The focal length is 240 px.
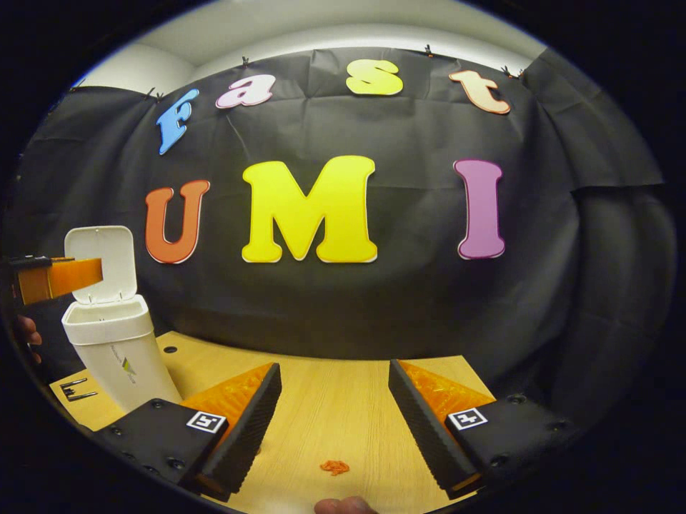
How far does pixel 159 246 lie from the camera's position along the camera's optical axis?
0.609 metres

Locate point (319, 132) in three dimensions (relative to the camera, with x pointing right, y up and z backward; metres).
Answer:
(-0.065, 0.416, -0.577)

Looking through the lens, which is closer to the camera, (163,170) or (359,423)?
(359,423)

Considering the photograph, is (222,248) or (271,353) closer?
(222,248)

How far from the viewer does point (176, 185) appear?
0.598 meters

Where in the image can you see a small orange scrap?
(334, 467)

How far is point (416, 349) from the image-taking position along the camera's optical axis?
64.0 centimetres

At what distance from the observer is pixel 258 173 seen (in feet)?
1.920

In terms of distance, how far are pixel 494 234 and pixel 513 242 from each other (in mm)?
84

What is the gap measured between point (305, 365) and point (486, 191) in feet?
2.594

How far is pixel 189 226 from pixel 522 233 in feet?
3.379

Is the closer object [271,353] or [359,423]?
[359,423]

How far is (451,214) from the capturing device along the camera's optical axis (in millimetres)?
548

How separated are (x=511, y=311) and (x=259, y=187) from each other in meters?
0.891

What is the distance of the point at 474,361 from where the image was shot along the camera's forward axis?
61.7cm

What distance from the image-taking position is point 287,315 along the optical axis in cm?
61.9

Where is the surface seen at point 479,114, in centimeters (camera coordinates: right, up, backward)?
(47.6, 56.2, -52.9)

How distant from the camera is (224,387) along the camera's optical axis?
96 mm
